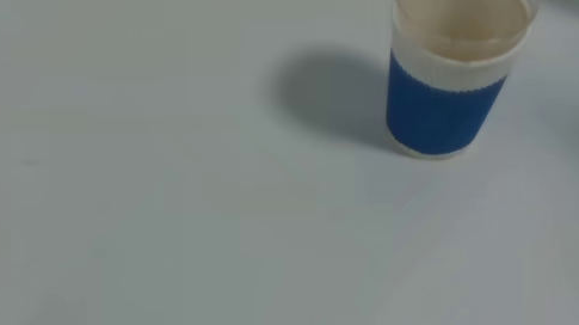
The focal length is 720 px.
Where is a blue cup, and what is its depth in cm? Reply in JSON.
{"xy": [451, 60], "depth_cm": 36.0}
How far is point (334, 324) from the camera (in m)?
0.363
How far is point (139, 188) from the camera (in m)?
0.424
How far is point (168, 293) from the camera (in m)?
0.378
